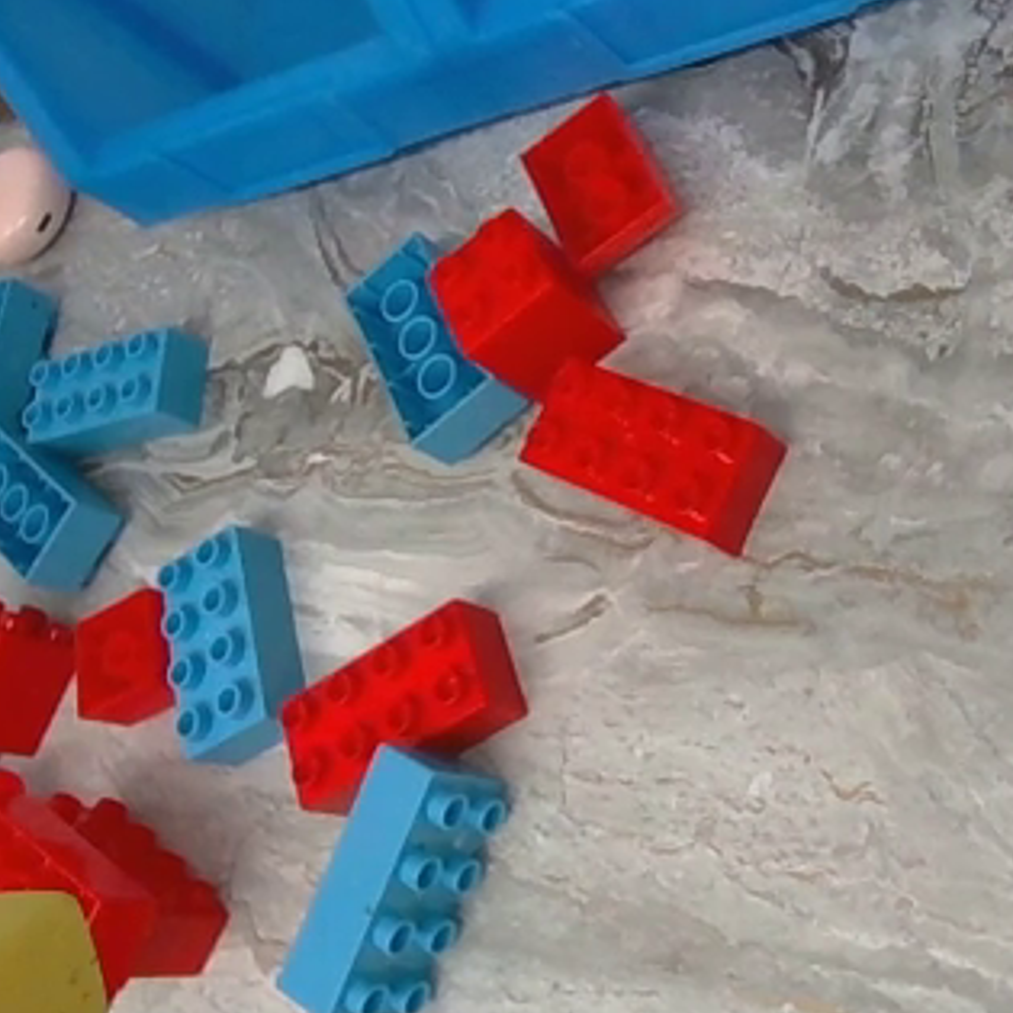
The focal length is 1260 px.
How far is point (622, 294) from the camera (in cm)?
36.2
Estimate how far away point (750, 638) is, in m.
0.31
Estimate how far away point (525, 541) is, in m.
0.35
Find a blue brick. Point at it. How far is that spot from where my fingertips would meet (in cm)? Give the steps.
Where the fingertips would meet: pixel (713, 940), depth ≈ 9.3 cm
Blue brick: pixel (377, 930), depth ≈ 29.7 cm
Forward = object depth - fingertip depth = 29.7 - 9.3 = 20.4 cm
Right of the fingertips ≈ -7.7 cm
Down from the fingertips ≈ 7.5 cm
Total distance = sqrt(forward^2 + right^2 + down^2) = sqrt(20.4^2 + (-7.7)^2 + 7.5^2) = 23.1 cm
